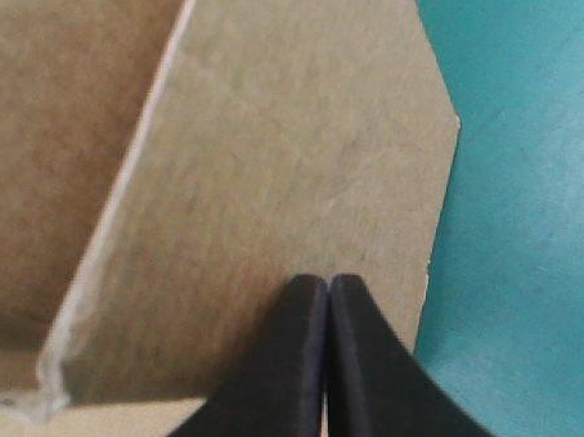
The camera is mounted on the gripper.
If I'm looking through this camera, how far away is the surface at (198,222)?
Roughly 0.098 metres
closest to cam between the surface at (409,12) and the surface at (355,433)?
The surface at (355,433)
distance from camera to the surface at (362,426)?
Roughly 0.075 metres
What's the distance from my viewpoint to the surface at (566,360)?
Roughly 0.228 metres
